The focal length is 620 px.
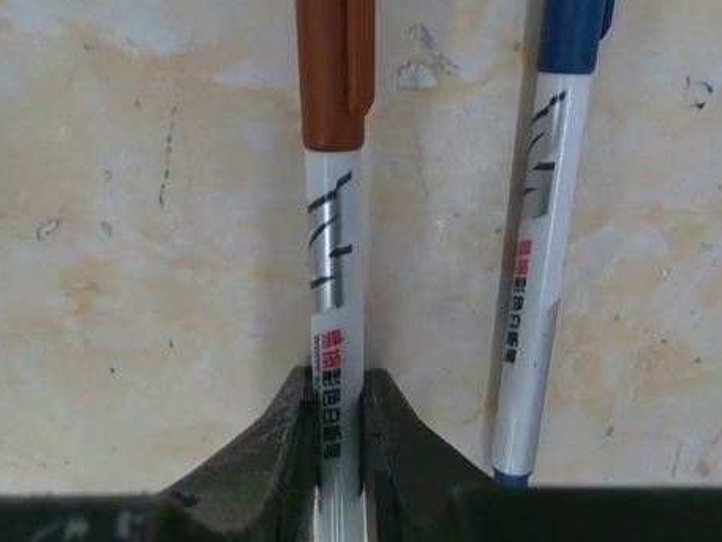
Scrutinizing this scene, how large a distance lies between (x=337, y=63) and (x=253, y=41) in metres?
0.032

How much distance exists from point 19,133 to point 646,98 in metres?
0.129

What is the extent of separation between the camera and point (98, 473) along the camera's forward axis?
15.8cm

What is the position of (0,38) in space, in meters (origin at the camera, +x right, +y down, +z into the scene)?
(-0.070, -0.045, 0.121)

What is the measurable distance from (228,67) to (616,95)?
0.258 feet

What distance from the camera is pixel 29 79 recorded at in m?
0.124

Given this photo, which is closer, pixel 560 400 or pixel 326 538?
pixel 326 538

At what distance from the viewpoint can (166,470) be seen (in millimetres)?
158

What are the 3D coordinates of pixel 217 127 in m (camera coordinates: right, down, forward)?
(-0.029, -0.029, 0.128)

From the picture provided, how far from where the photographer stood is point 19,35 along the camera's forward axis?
0.398 ft

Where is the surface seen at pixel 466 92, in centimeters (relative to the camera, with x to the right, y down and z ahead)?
(2.1, -3.6, 12.6)

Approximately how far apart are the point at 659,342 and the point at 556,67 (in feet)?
0.237

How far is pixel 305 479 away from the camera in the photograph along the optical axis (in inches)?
4.35

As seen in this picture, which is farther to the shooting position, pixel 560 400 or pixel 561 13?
pixel 560 400

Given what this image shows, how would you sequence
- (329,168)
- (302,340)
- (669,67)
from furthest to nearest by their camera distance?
(302,340) → (669,67) → (329,168)

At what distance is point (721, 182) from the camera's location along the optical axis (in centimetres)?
13.4

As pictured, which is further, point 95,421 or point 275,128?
point 95,421

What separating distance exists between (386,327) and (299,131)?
4.9 centimetres

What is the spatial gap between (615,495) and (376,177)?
10.4 cm

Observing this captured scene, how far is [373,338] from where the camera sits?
14.6 centimetres

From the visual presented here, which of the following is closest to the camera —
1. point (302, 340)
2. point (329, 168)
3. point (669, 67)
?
point (329, 168)

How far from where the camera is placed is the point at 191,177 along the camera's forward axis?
5.18 inches

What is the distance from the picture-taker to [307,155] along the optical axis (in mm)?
107
